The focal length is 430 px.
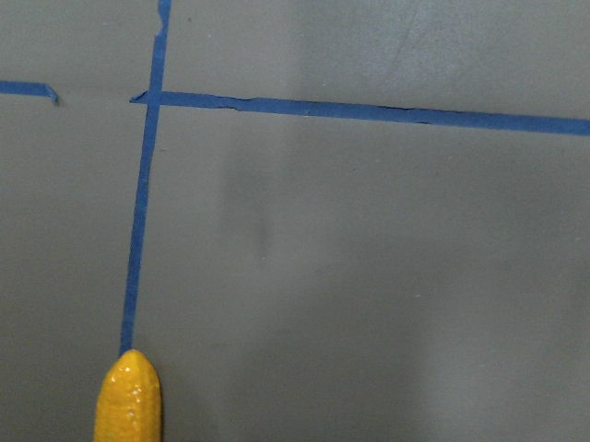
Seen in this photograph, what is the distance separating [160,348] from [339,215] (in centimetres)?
16.0

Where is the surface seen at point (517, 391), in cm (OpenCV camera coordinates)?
(14.0, 10.9, 26.9)

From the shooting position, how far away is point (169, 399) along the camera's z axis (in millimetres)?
306

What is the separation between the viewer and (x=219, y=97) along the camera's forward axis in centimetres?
30.1

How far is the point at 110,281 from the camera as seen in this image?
315 mm

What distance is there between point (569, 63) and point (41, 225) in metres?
0.384

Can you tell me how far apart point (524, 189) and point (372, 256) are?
10.4 cm

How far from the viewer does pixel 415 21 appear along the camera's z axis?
0.280 m

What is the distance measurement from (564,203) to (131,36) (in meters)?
0.318

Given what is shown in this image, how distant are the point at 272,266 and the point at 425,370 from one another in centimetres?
12.2

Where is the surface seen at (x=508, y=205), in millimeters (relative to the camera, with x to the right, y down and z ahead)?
(135, -9, 270)

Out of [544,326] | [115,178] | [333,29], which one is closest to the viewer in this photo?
[544,326]

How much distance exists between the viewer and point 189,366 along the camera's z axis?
0.304 m

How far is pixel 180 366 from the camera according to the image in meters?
0.305

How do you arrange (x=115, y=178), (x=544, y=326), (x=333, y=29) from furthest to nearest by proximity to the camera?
(x=115, y=178)
(x=333, y=29)
(x=544, y=326)

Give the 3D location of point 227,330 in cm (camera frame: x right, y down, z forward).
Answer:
(-4.8, 7.8, 30.0)

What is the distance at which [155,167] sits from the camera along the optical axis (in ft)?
1.015

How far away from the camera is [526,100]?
269mm

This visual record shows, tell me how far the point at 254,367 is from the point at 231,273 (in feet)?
0.220

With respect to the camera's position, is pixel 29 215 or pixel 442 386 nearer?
pixel 442 386

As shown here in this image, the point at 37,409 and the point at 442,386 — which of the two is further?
the point at 37,409

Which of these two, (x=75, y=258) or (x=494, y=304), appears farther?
(x=75, y=258)

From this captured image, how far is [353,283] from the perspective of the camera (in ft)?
0.937
